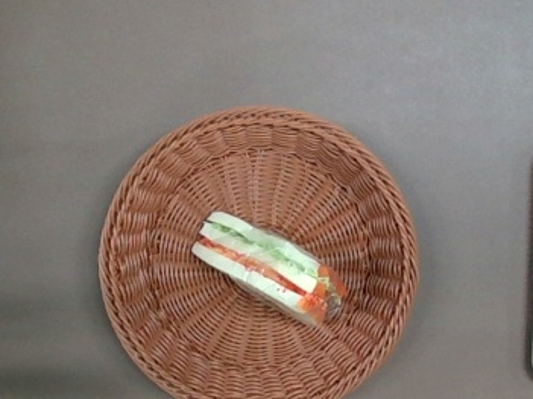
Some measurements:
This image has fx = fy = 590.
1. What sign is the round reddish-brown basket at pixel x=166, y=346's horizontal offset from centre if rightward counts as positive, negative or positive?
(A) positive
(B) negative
B
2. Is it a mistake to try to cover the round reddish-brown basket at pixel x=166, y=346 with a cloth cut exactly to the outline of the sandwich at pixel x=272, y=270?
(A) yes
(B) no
A
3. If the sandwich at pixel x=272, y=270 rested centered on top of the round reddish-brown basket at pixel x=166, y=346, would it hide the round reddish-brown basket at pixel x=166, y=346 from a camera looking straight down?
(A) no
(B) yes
A
